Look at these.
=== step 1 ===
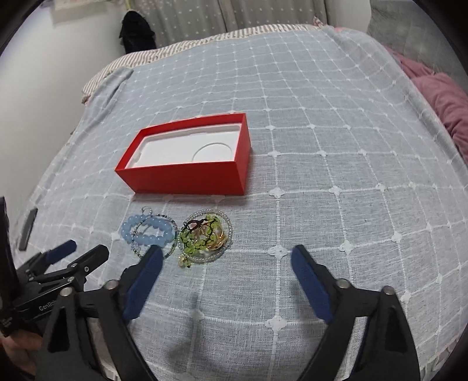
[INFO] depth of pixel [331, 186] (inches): 7.5
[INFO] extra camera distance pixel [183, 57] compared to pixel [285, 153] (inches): 16.3
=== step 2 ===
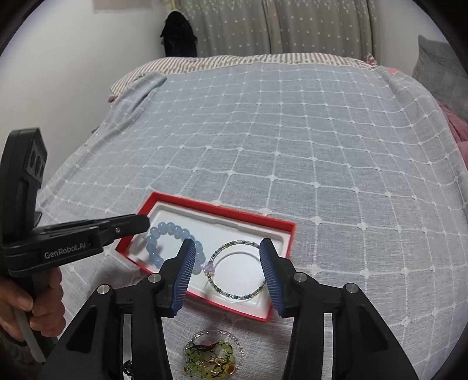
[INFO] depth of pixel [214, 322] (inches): 6.2
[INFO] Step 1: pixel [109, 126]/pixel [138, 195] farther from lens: pixel [109, 126]
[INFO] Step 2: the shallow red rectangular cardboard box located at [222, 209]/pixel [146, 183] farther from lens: pixel [146, 183]
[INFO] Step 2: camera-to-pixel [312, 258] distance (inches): 7.4
